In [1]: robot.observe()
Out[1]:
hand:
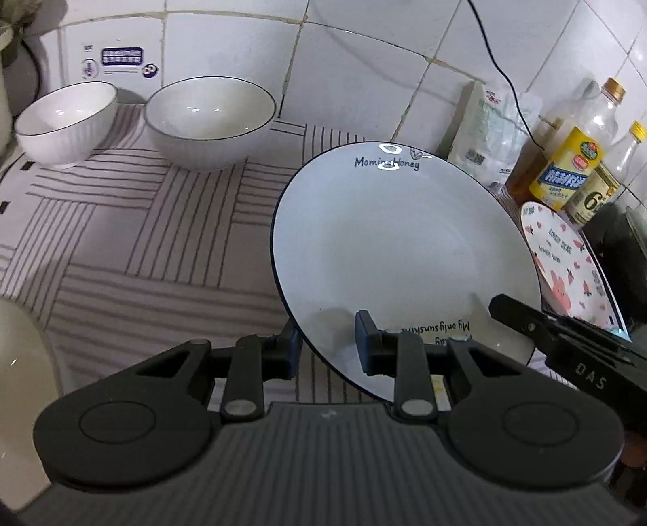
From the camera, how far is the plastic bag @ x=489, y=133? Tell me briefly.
The camera is 316 mm from the plastic bag @ x=489, y=133.
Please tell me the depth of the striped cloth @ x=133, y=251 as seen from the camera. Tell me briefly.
About 193 mm from the camera.
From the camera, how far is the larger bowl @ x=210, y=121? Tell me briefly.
Close to 278 mm.
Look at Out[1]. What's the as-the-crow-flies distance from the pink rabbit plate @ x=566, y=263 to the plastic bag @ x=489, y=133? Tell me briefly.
approx 223 mm
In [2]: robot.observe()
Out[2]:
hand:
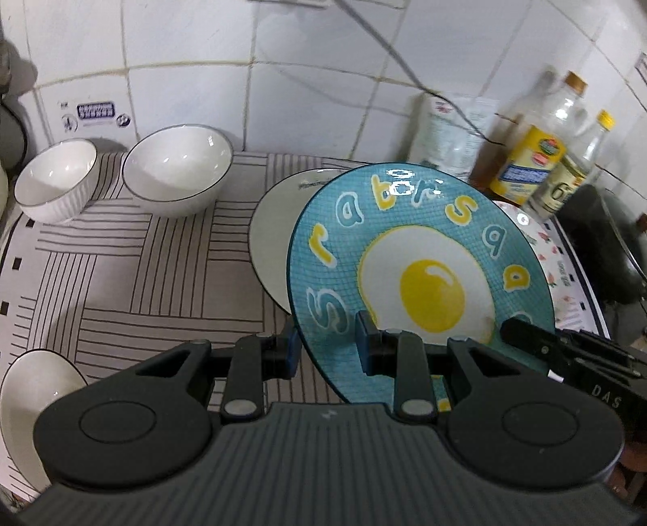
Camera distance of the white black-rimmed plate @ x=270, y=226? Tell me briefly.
About 308 mm from the camera.
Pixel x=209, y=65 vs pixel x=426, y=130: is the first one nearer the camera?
Yep.
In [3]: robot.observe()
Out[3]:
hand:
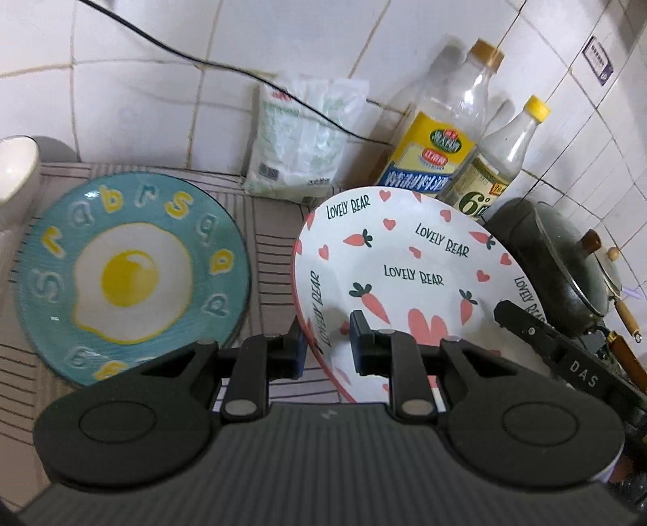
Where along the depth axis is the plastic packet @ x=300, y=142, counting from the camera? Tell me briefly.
It's 369 mm away.
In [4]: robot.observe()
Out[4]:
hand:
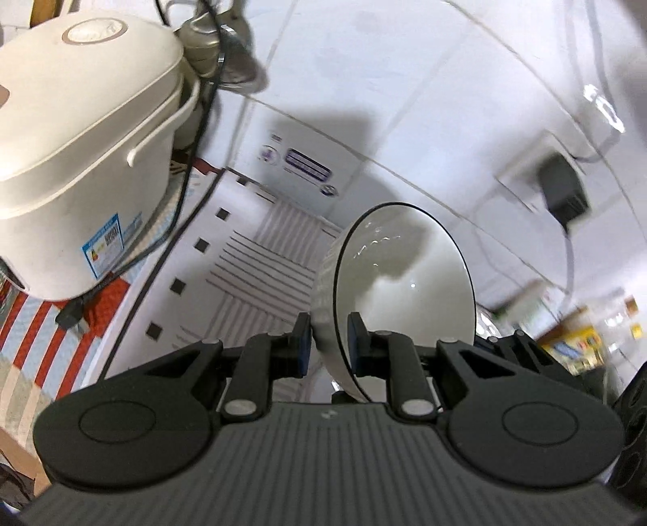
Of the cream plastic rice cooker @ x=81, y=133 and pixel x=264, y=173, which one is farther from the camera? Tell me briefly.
I'd go with pixel x=264, y=173.
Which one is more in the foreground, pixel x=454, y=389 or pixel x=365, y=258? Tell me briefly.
Pretty sure it's pixel x=454, y=389.
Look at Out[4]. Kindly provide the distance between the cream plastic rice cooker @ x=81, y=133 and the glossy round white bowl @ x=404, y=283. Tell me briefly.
~212 mm
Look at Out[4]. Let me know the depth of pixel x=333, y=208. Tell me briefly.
It's roughly 406 mm from the lens.
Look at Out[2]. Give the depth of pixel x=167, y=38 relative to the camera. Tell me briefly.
I'd estimate 241 mm.
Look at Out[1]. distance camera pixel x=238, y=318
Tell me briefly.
Maybe 190 mm.
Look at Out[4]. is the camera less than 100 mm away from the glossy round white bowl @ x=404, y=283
Nope.
